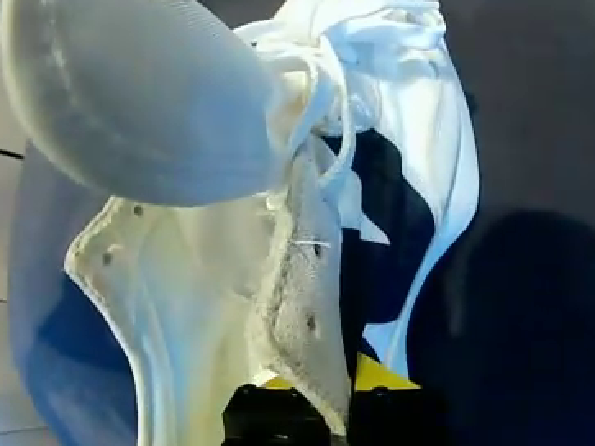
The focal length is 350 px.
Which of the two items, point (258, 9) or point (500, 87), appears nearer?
point (500, 87)

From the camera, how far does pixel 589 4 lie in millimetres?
113

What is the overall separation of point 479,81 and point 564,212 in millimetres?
78

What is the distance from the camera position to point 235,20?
0.248 meters

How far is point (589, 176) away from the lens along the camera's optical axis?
11.5 centimetres

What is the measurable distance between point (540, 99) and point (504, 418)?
6.17 inches

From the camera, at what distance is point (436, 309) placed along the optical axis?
14.6 cm

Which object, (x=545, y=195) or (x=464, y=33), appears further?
(x=464, y=33)

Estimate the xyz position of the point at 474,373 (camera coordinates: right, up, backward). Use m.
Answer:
(0.079, -0.070, -0.132)

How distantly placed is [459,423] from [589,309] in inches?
3.22

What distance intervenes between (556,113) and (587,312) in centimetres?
9.6

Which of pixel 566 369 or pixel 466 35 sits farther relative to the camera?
pixel 466 35

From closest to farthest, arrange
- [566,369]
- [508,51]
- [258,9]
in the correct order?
[566,369], [508,51], [258,9]

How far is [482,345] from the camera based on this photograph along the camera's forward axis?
133 millimetres

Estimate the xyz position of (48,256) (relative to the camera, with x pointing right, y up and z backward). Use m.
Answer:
(-0.358, -0.046, -0.397)

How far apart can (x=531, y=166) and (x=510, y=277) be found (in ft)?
0.174

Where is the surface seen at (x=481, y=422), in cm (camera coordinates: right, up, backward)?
(8.4, -9.5, -12.6)

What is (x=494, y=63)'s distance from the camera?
144 mm

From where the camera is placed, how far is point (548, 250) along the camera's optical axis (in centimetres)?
12.3

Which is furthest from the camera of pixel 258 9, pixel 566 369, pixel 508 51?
pixel 258 9

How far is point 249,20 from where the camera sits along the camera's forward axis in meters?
0.238

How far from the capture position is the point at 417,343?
5.86 inches

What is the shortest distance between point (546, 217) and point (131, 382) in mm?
325
